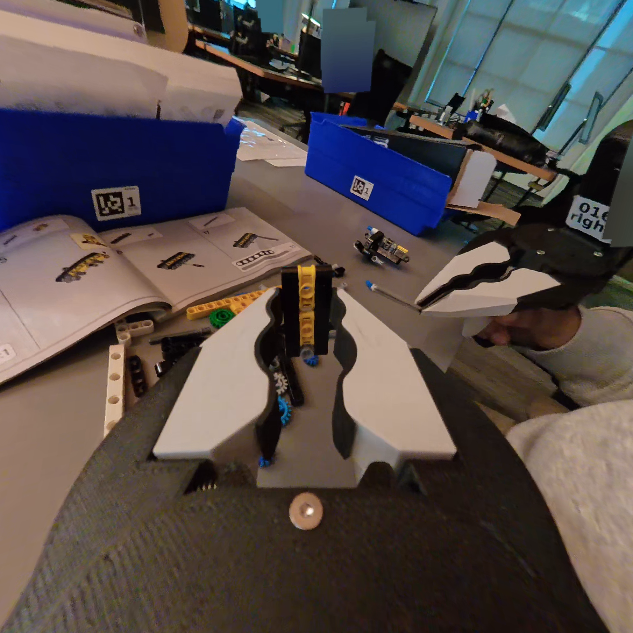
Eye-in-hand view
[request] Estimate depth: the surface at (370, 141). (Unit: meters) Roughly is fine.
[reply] around 0.47m
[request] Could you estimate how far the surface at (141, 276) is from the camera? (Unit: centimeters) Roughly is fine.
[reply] around 23cm
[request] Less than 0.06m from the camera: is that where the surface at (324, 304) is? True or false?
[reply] false
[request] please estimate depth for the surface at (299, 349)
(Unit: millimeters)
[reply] around 155mm
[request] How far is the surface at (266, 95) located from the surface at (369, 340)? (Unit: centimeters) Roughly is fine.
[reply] around 543cm
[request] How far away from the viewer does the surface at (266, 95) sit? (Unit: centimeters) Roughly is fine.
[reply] around 429cm
